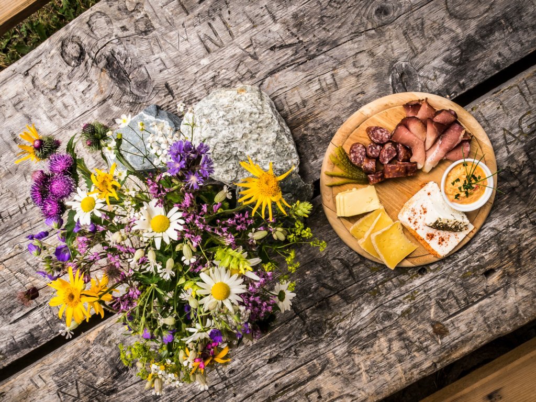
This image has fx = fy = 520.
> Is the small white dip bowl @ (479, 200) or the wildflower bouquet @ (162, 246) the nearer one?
wildflower bouquet
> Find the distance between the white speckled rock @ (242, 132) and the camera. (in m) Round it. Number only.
0.73
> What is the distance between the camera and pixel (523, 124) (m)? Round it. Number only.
0.81
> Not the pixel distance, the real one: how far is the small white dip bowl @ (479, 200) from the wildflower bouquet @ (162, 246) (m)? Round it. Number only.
0.47
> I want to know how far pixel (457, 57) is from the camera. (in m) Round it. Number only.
0.81
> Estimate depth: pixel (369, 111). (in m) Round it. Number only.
0.80
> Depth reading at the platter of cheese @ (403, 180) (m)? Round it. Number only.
0.81
